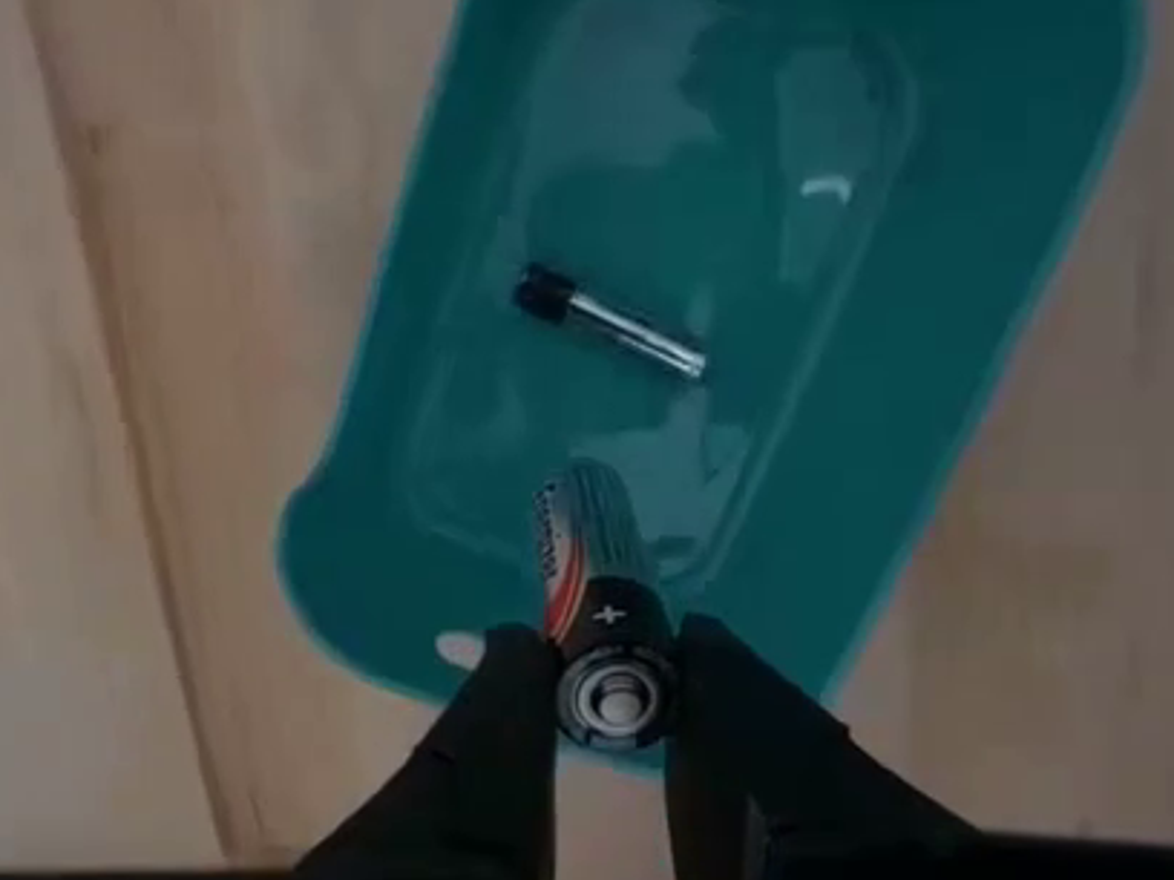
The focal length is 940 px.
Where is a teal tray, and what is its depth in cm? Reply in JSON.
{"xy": [389, 605], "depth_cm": 18.7}
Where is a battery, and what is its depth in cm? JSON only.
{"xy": [602, 665], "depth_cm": 9.2}
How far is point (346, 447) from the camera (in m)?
0.190
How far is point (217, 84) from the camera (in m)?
0.203
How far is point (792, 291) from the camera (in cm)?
19.8
